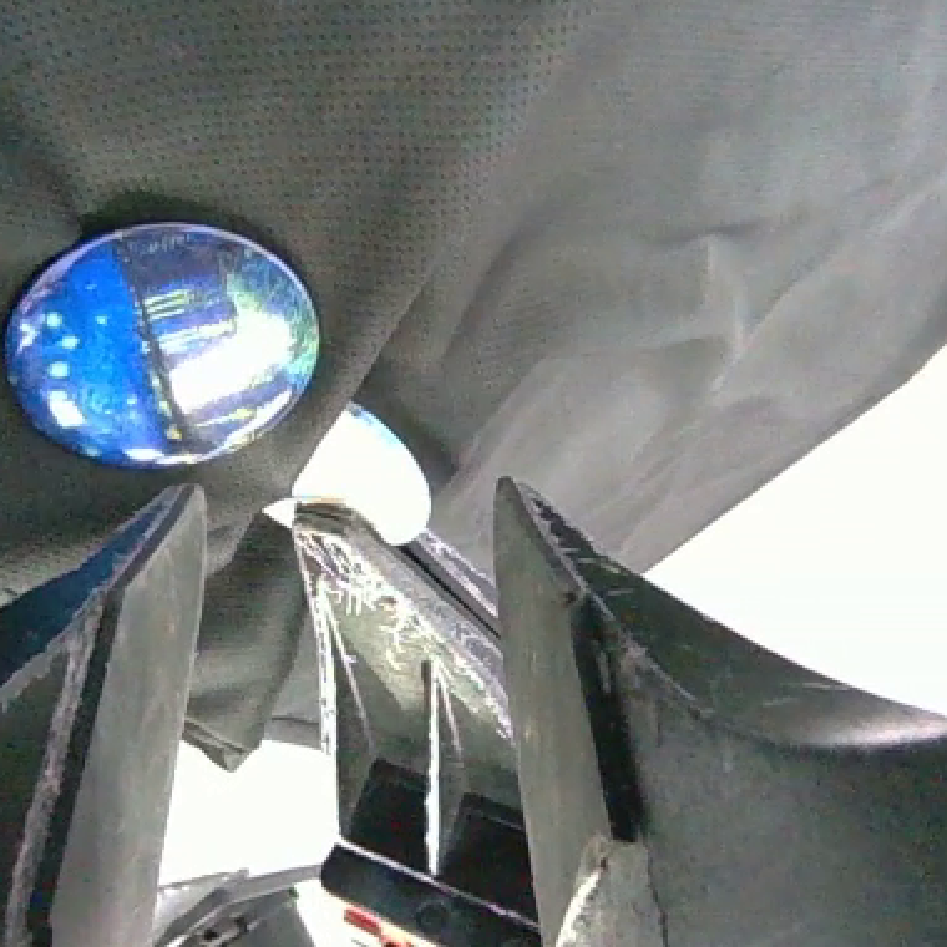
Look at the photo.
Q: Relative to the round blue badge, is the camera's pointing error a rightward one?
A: Yes.
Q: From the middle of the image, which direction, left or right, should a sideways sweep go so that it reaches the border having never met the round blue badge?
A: Right.
